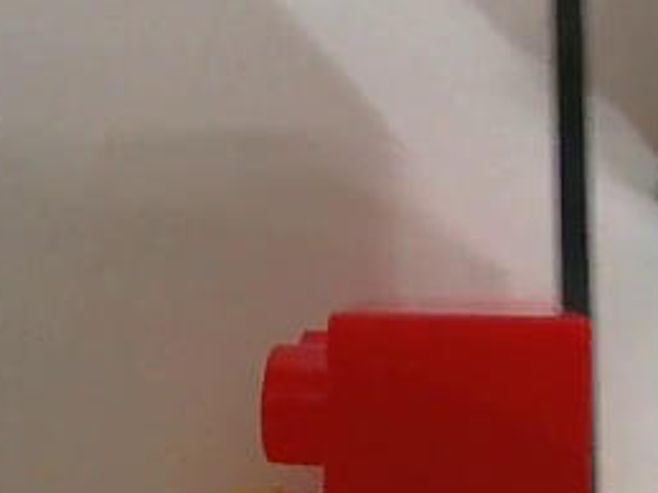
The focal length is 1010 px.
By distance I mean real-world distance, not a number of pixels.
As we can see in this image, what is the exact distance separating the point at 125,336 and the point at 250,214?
0.060 feet

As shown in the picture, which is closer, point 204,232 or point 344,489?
point 344,489

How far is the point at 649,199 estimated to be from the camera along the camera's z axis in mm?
108

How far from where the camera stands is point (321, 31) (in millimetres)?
108

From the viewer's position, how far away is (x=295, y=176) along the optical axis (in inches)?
4.25

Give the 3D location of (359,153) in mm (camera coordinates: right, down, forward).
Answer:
(3, -10, 108)

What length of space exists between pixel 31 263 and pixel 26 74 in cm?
2.0

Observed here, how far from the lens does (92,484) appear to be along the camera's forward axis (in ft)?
0.352

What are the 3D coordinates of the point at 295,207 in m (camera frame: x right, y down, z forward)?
(-0.003, -0.004, 0.108)

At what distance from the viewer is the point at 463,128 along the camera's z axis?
0.354 feet

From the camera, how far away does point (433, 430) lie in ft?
0.242

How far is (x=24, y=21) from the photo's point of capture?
0.109m

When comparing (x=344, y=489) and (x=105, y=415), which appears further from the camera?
(x=105, y=415)

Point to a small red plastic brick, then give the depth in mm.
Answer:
[453, 433], 73 mm

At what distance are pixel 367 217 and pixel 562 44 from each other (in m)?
0.029

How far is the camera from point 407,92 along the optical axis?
0.355ft
